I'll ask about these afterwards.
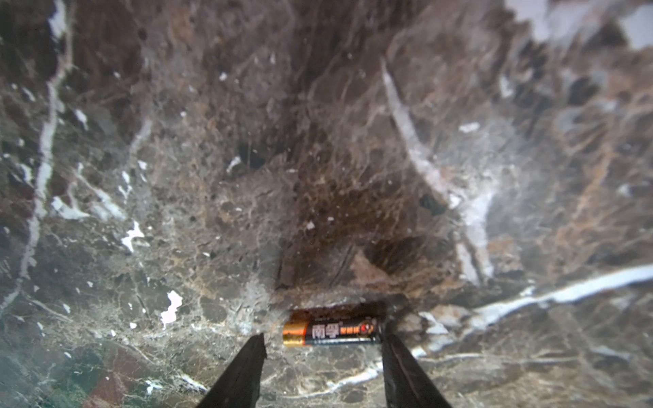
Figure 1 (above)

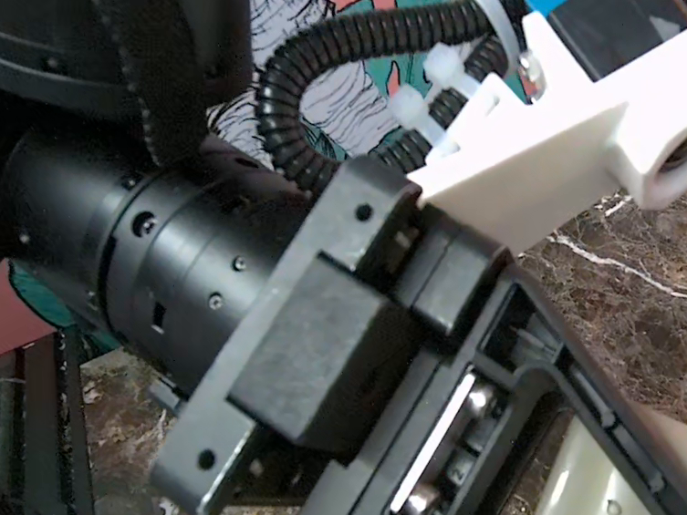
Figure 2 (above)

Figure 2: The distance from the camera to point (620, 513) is 0.111 m.
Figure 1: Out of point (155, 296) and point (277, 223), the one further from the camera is point (155, 296).
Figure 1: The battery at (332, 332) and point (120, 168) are 0.107 m apart.
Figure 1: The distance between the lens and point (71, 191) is 0.106 m.
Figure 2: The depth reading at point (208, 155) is 0.172 m.
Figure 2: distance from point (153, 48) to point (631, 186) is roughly 0.105 m
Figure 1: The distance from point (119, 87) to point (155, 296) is 0.099 m.
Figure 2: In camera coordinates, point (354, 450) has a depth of 0.117 m.
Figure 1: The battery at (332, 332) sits 0.094 m from the camera.
